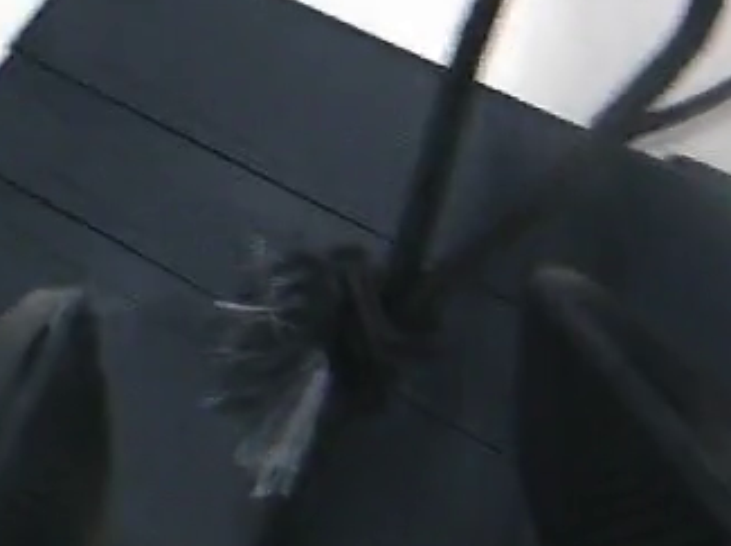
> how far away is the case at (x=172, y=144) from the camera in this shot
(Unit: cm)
I'd say 32.6 cm.
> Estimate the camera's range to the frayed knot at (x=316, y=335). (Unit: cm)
The camera is 30.6 cm from the frayed knot at (x=316, y=335).
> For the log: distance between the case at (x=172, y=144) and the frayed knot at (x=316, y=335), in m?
Somewhere around 0.073 m.
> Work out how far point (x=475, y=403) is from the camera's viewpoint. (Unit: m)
Approximately 0.299 m.
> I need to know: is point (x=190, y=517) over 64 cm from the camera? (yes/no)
no
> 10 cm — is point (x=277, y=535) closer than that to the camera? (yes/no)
no
